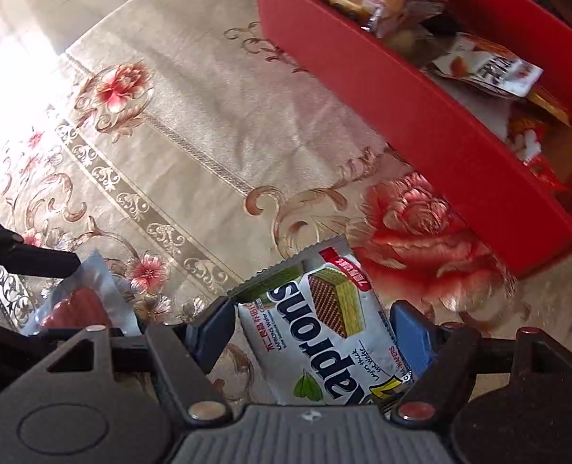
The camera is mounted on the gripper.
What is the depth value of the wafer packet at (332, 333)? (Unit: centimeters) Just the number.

13.1

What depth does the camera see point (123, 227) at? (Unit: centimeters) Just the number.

21.6

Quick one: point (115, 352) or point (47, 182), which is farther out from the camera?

point (47, 182)

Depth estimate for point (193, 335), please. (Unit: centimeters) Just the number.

10.2

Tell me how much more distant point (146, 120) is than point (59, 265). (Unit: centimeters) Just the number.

5.9

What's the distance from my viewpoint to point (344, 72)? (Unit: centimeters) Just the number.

21.5

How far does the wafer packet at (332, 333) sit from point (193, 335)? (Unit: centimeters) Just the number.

5.4

